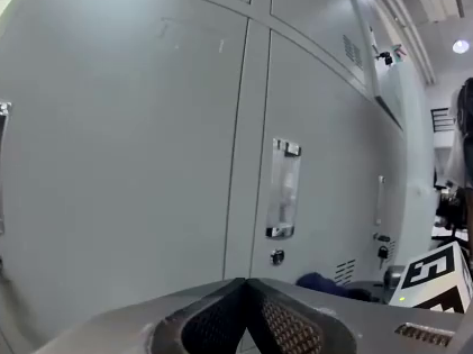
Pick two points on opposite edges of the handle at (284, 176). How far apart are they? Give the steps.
True size ≈ 11.3 cm
Opposite edges: (279, 238), (288, 140)
Size in pixels = √((288 - 279)² + (238 - 140)²) = 98 px
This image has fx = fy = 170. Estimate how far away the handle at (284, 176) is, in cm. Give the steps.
Depth = focal length · true size / size in pixels = 170 · 11.3 / 98 = 19.6 cm
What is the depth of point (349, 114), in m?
0.242
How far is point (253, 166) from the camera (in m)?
0.167
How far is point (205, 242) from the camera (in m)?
0.152
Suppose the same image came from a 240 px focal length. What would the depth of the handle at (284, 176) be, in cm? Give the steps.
Depth = focal length · true size / size in pixels = 240 · 11.3 / 98 = 27.7 cm
